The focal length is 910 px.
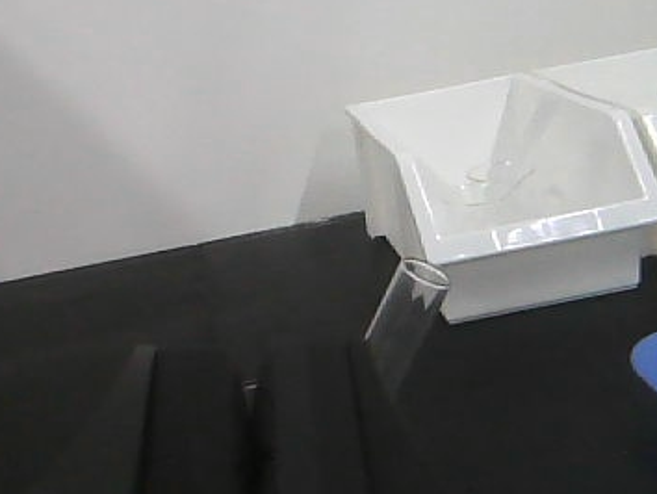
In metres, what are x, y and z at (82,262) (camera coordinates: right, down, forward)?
(-0.226, 0.015, 0.830)

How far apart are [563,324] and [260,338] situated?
0.652 feet

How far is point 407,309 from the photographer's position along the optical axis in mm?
317

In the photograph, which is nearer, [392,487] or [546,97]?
[392,487]

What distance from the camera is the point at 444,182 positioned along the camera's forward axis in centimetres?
78.9

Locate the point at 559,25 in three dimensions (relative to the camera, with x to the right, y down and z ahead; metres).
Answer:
(0.208, -0.201, 0.833)

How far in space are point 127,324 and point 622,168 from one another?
36.9 cm

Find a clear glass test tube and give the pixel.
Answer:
(403, 316)

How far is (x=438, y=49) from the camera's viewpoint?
0.822m

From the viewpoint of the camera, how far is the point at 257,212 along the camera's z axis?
843 mm

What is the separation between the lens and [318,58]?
0.806 meters

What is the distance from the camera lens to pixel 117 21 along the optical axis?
0.767 meters

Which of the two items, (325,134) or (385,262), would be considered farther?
(325,134)

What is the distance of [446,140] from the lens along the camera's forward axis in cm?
78.3

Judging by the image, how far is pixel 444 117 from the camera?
0.778 metres

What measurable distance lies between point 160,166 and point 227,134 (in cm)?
6.7

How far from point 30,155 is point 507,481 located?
51.9cm

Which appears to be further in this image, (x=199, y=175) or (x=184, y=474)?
(x=199, y=175)
